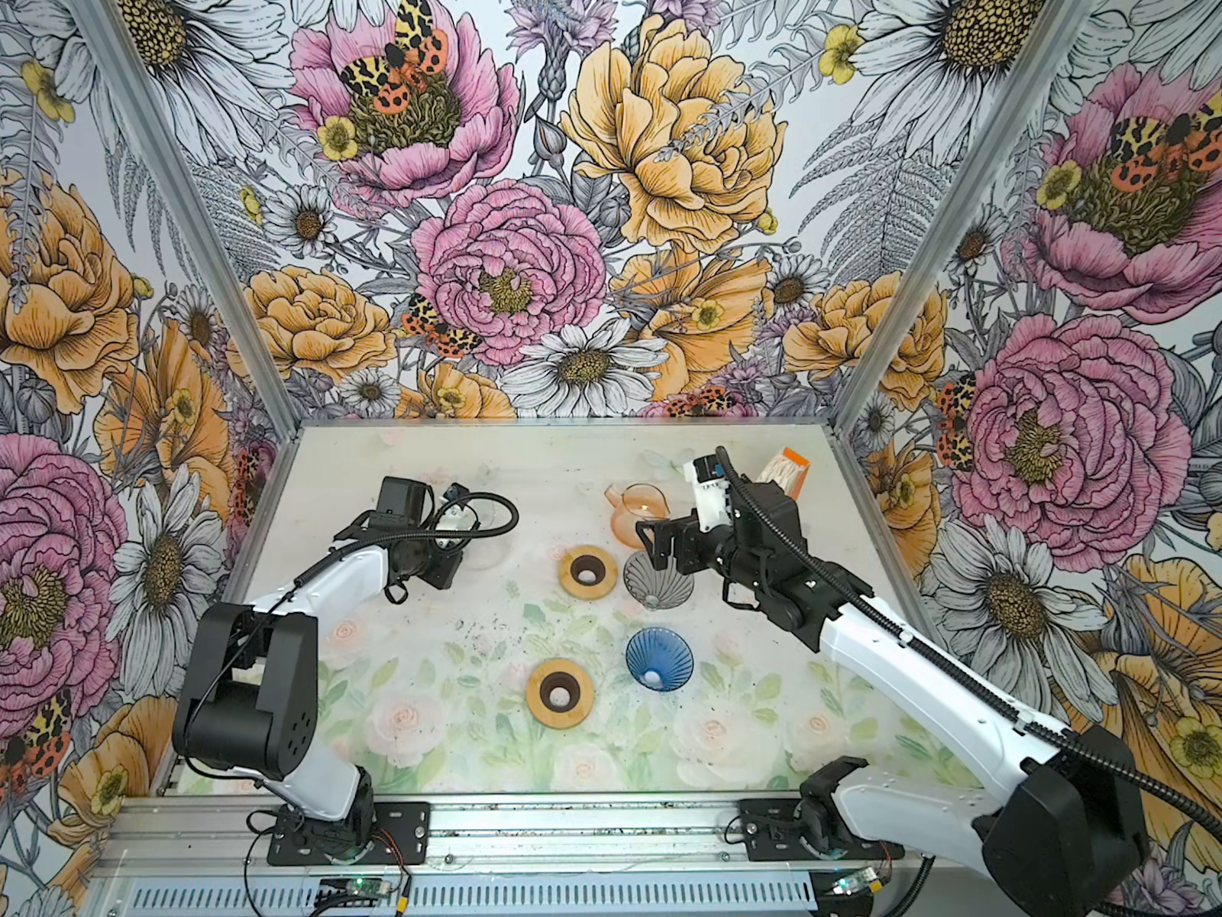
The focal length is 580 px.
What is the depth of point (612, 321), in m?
1.094
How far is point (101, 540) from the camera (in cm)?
74.1
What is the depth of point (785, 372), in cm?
119.1
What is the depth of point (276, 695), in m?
0.458
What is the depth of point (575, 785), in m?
0.794
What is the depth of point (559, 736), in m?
0.839
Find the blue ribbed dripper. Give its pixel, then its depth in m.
(660, 659), 0.883 m
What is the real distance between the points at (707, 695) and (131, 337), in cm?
96.7
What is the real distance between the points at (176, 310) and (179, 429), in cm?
18.3
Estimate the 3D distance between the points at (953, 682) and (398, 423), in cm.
107.5
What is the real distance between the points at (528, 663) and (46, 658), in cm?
60.1
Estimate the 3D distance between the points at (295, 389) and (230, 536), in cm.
33.4
